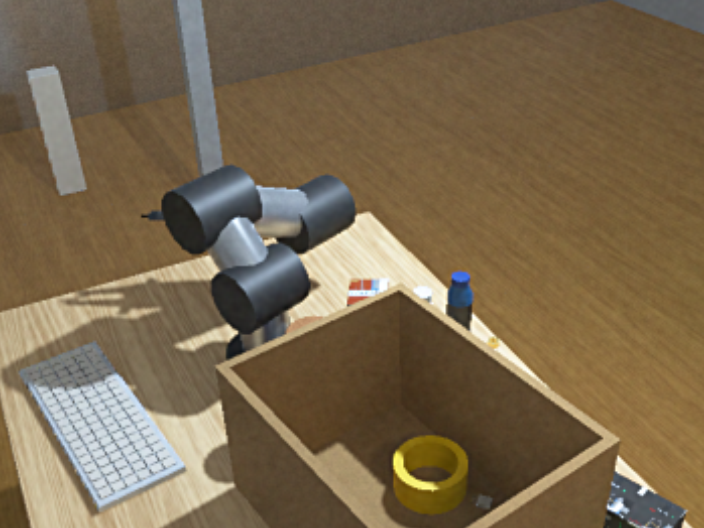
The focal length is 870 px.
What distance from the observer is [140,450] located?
4.162 ft

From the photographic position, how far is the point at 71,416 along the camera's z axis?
52.58 inches

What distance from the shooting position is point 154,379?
4.678 ft

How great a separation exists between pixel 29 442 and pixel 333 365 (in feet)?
1.59

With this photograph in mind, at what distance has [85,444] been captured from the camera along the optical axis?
128.4 centimetres

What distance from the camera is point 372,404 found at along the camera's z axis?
131.0 cm

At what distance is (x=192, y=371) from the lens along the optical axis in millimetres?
1439

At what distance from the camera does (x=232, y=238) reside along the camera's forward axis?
1.33 metres

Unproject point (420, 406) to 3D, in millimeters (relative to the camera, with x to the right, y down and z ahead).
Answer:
(103, 214, 1300)

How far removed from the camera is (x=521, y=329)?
2.77m

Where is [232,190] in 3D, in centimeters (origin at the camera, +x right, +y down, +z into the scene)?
(-18.0, -11.0, 133.6)

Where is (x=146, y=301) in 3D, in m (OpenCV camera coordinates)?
(-0.377, 0.070, 1.613)

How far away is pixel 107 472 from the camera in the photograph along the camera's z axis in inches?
48.60
